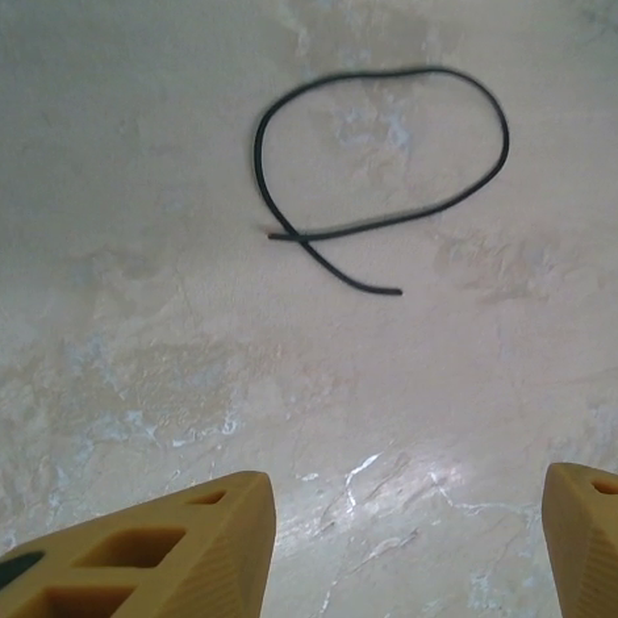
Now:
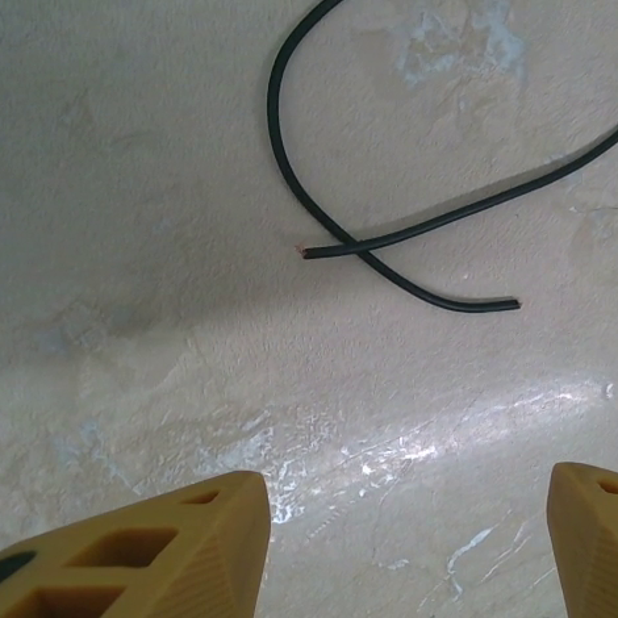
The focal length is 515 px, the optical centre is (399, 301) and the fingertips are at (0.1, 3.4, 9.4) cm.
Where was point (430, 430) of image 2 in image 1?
[339, 374]
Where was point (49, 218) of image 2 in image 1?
[96, 190]
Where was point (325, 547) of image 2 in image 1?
[258, 458]
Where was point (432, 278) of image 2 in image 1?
[347, 267]
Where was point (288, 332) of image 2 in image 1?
[249, 290]
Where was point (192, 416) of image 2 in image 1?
[173, 342]
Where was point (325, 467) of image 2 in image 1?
[264, 393]
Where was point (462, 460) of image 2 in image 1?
[359, 399]
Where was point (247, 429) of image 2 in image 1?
[212, 357]
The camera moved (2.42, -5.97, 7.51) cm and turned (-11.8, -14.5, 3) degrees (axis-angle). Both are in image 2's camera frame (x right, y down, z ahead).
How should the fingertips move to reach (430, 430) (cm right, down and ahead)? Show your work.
Same point in image 1: (339, 374)
Lens distortion: small
Corrected for the turn = (339, 374) rotated by (11.8, 14.5, -3) degrees = (472, 267)
Shift in y = 267 - 430 = -163 px
Pixels from centre = 267 - 301 = -34 px
Depth = (focal length * move down - pixels from centre * move ahead) / shift = (515 * (-5.97) - (-34) * 7.51) / (-163) = (-3074.55 - (-255.34)) / (-163) = -2819.21 / (-163) = 17.3 cm
Right of the camera = (x - centre x) * depth / focal length = (430 - 399) * 17.3 / 515 = 1.0 cm
Down from the camera = (y - centre y) * depth / focal length = (430 - 301) * 17.3 / 515 = 4.3 cm
From the fingertips = (right, down, depth) - fingertips = (1.0, 4.3, 17.3) - (0.1, 3.4, 9.4) = (0.9, 0.9, 7.9) cm
If I closed now, would that point be between the fingertips? no
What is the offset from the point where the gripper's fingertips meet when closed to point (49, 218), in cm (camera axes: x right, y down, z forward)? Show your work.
Same point in image 1: (96, 190)
Lens distortion: small
Corrected for the turn = (96, 190) rotated by (11.8, 14.5, -3) degrees = (232, 103)
Shift in x = 232 - 49 = 183 px
Pixels from centre = 232 - 399 = -167 px
Depth = (focal length * move right - pixels from centre * move ahead) / shift = (515 * 2.42 - (-167) * 7.51) / 183 = (1246.3 - (-1254.17)) / 183 = 2500.47 / 183 = 13.7 cm
Right of the camera: about -9.5 cm
Down from the camera: about -2.2 cm
From the fingertips = (right, down, depth) - fingertips = (-9.5, -2.2, 13.7) - (0.1, 3.4, 9.4) = (-9.6, -5.6, 4.3) cm
If I closed now, would that point be between the fingertips? no
